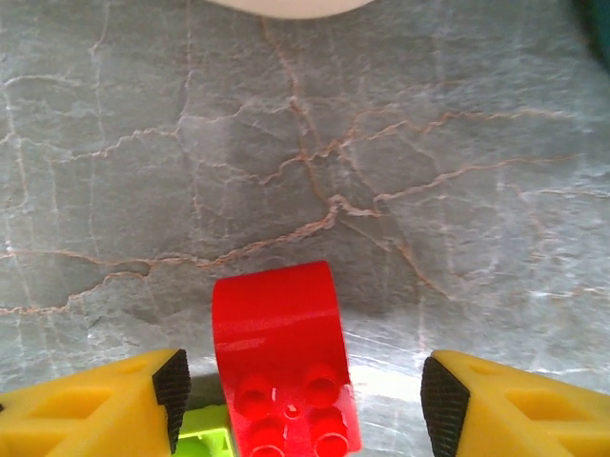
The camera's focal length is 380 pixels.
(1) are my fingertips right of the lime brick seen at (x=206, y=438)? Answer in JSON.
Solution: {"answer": true}
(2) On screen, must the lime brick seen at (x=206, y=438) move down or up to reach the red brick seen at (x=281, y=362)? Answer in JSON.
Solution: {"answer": "up"}
